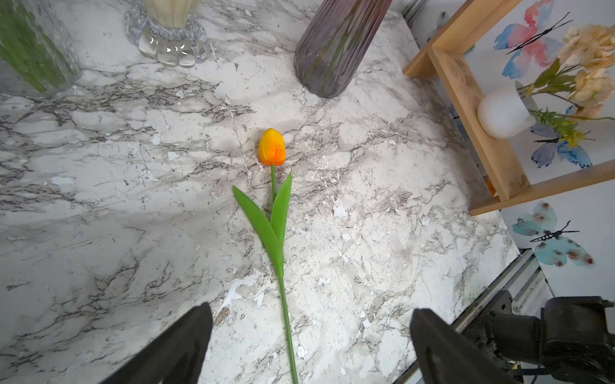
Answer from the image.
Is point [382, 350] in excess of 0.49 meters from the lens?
No
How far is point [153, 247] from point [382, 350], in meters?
Roughly 0.292 meters
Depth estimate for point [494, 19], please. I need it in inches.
Roughly 18.9 inches
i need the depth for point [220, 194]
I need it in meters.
Roughly 0.250 meters
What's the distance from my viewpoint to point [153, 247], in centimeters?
Roughly 20.7 centimeters
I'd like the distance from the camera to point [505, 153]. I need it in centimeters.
Roughly 47.1 centimeters
